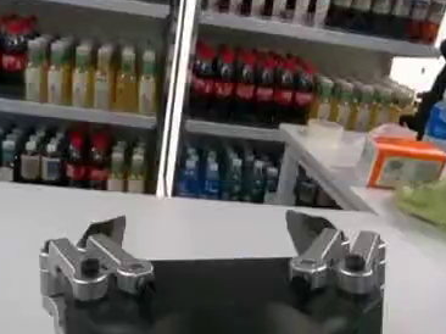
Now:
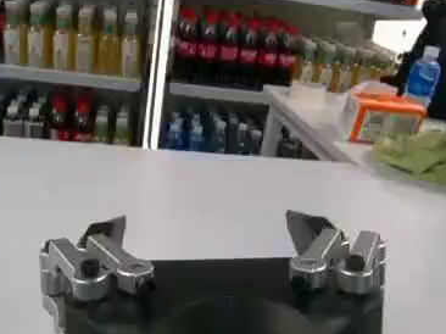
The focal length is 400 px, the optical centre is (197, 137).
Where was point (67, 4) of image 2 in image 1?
[87, 43]
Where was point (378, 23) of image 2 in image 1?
[395, 60]
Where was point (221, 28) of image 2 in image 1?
[237, 66]
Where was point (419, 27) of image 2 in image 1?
[438, 66]
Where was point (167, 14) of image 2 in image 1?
[184, 51]
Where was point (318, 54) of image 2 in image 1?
[335, 92]
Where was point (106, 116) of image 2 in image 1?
[122, 152]
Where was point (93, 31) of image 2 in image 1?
[111, 69]
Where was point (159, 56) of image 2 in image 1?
[175, 94]
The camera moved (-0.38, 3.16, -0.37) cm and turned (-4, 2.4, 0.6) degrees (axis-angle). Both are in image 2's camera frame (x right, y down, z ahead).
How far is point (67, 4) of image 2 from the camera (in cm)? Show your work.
Match in image 1: (87, 43)
Lens distortion: small
Corrected for the turn = (87, 43) rotated by (4, -2.4, -0.6) degrees = (65, 13)
Parallax in y = 13 - 4 = 9 px, too small to triangulate
Depth by eye ≈ 126.5 cm
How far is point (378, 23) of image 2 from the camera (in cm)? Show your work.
Match in image 1: (395, 60)
Lens distortion: small
Corrected for the turn = (395, 60) rotated by (4, -2.4, -0.6) degrees = (377, 30)
Parallax in y = 30 - 23 = 7 px, too small to triangulate
Depth by eye ≈ 173.2 cm
